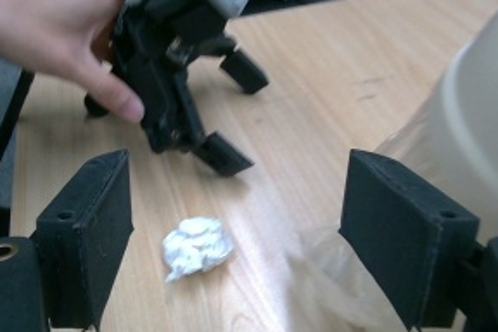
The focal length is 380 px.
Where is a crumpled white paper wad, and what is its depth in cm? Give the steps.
Location: (196, 248)
Edge pixels: (164, 254), (228, 234)
Apparent size = sqrt((228 - 164)^2 + (254 - 234)^2) = 67 px
Physical size: about 4.1 cm
Depth = focal length * physical size / apparent size = 380 * 4.1 / 67 = 23.3 cm
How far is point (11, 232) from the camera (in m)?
0.250
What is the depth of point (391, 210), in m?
0.079
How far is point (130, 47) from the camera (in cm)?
23.9
